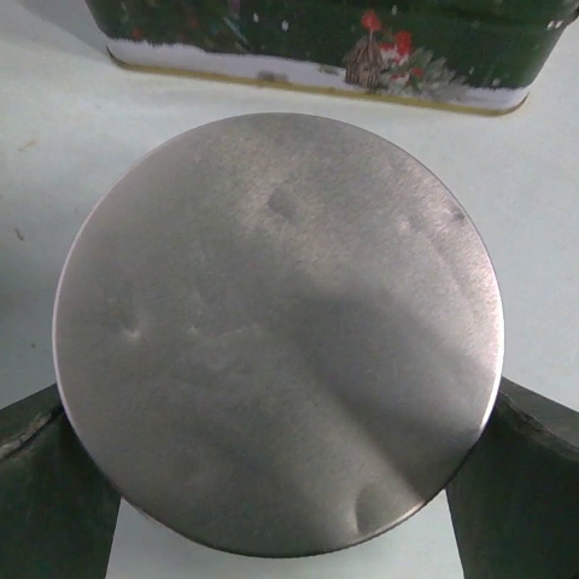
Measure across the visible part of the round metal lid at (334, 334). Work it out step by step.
Real size ~ 8.0 cm
Endpoints: (54, 334), (502, 334)
Size in the image = 502 - 54 = 448 px
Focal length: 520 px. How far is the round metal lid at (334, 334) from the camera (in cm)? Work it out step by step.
Distance = focal length * real size / size in the image = 520 * 8.0 / 448 = 9.3 cm
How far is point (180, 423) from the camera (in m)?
0.09
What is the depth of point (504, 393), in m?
0.10
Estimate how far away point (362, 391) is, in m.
0.09
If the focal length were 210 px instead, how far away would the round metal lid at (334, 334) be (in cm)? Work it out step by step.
Distance = focal length * real size / size in the image = 210 * 8.0 / 448 = 3.8 cm
